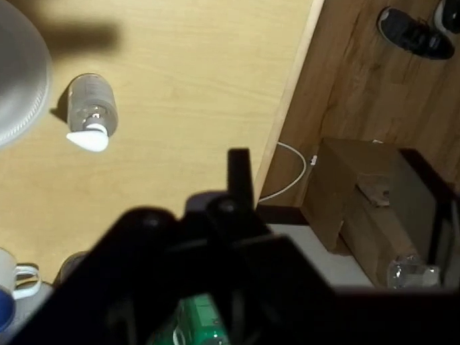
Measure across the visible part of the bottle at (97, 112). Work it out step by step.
Actual size ~ 5.6 cm
Edges: (67, 112), (116, 112)
Apparent size = 116 - 67 = 49 px
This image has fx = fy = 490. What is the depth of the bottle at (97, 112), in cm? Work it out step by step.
Depth = focal length * actual size / apparent size = 490 * 5.6 / 49 = 56.0 cm
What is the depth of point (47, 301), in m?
0.09
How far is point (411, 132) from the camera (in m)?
1.97
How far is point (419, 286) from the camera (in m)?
1.49
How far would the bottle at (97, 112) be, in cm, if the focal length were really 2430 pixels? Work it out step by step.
Depth = focal length * actual size / apparent size = 2430 * 5.6 / 49 = 277.7 cm
